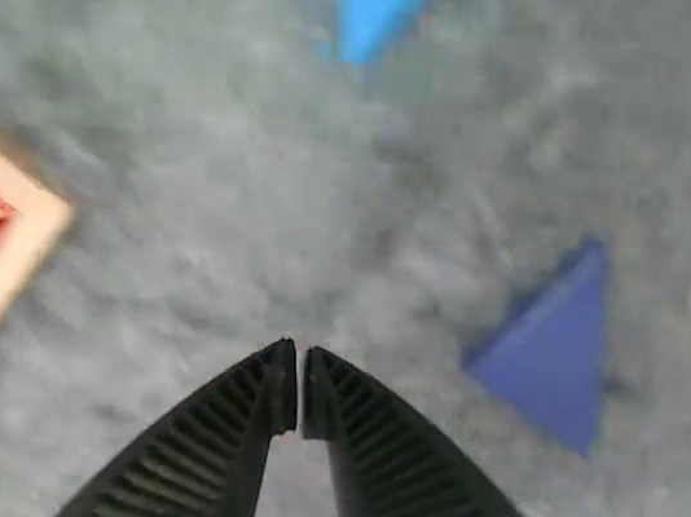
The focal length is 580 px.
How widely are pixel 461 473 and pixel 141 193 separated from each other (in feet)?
0.339

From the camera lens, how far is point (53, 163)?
0.145 meters

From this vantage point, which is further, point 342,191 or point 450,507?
point 342,191

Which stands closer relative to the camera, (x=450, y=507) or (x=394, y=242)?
(x=450, y=507)

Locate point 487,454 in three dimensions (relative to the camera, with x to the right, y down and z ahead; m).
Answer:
(0.043, 0.060, 0.178)

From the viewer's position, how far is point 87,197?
0.487ft

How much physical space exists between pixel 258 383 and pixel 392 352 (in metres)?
0.060

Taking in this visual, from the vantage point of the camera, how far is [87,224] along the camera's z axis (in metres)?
0.151

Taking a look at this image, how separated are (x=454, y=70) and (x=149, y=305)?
0.100 m

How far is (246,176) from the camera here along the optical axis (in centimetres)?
14.7

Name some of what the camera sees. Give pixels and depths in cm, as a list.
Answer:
- dark blue triangle (550, 348): 15.8 cm
- tray (7, 263): 14.6 cm

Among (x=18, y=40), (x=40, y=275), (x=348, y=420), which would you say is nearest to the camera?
(x=348, y=420)

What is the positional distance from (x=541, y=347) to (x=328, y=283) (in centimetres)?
6.0

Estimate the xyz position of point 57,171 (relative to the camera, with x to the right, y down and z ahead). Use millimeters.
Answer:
(-72, -22, 146)

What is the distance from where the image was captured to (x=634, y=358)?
16.6 centimetres

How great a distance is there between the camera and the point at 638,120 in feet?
0.464

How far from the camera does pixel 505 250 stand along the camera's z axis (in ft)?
0.503

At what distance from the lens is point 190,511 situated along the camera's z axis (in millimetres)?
82
